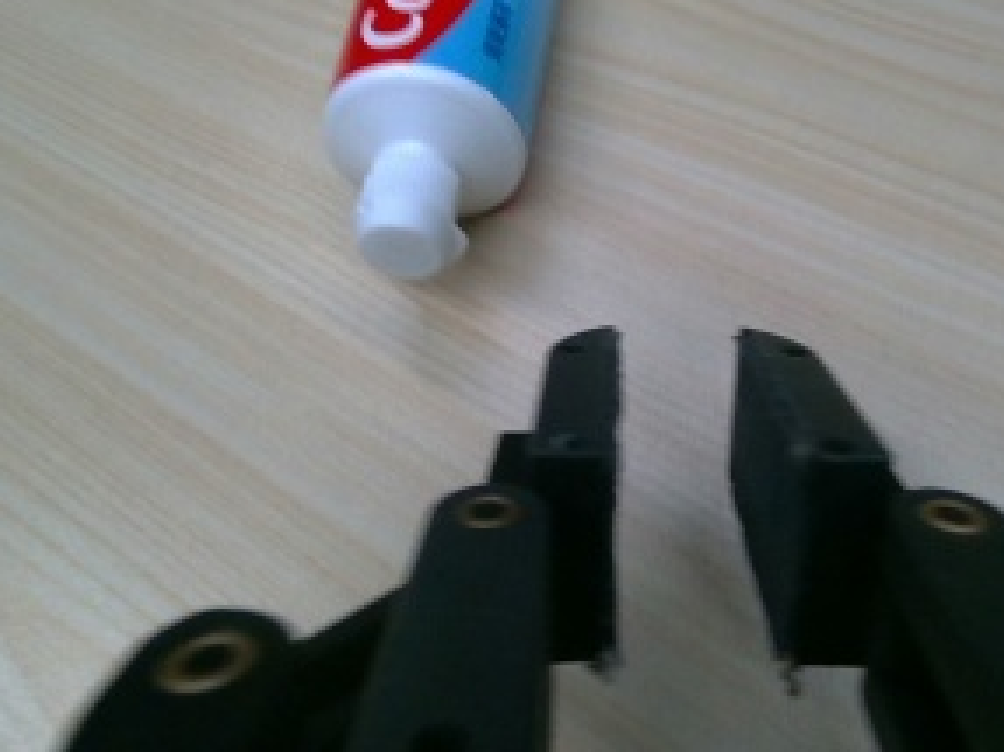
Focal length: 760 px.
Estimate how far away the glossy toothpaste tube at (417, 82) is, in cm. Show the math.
Physical size ≈ 3.6 cm
Opposite edges: (341, 68), (537, 105)
Size in pixels = √((537 − 341)² + (105 − 68)²) = 199 px
Distance = focal length × physical size / size in pixels = 760 × 3.6 / 199 = 13.7 cm
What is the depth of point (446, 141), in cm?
13.8
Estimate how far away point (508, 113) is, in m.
0.140
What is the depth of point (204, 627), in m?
0.059
